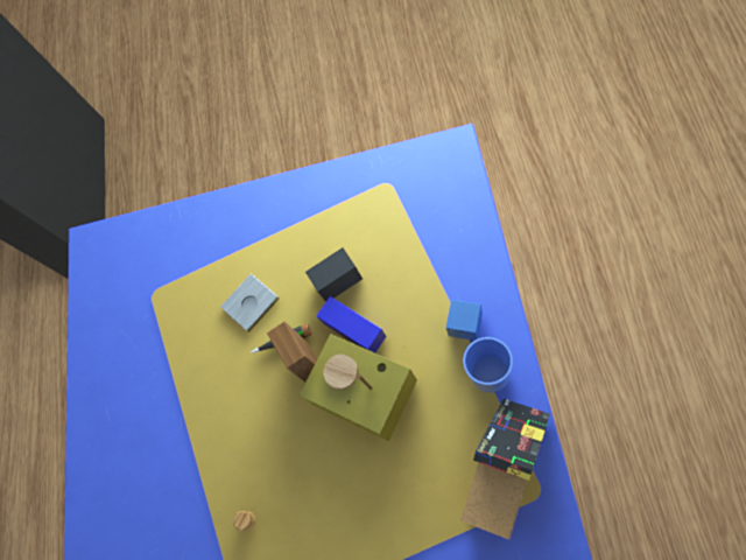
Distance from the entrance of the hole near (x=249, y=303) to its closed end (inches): 0.2in
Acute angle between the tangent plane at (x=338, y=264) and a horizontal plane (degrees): 0°
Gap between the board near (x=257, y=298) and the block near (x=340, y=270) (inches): 2.1in
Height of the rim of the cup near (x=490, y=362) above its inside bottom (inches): 2.6in
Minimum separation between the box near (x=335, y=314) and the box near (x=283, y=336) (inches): 1.3in
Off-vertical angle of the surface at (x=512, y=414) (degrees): 31°
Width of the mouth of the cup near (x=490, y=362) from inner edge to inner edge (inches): 2.1in
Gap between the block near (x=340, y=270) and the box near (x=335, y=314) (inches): 0.4in
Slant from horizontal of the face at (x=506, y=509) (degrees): 0°
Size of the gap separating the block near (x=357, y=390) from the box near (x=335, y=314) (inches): 0.2in
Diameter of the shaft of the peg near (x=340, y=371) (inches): 1.7in
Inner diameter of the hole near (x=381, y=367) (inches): 0.5in
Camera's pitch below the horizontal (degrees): 66°
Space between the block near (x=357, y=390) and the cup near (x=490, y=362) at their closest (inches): 2.6in
